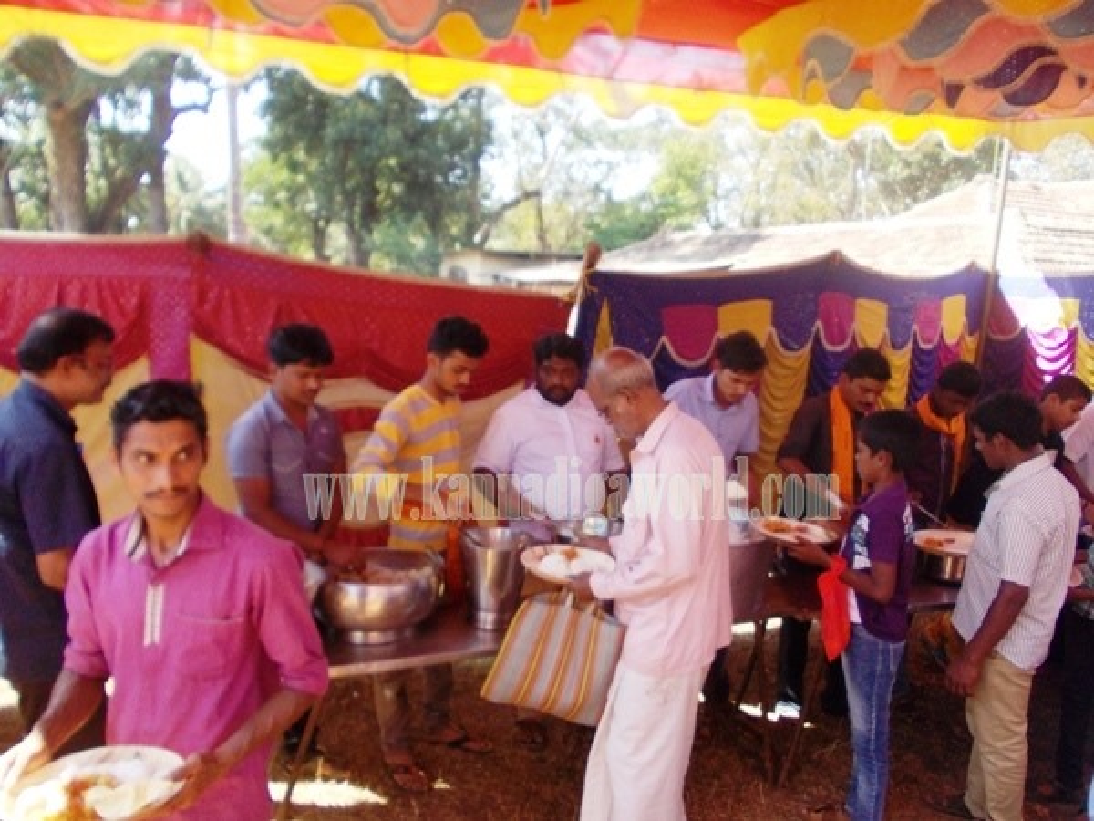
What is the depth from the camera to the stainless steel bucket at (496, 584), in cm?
279.9
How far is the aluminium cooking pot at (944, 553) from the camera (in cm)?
361.9
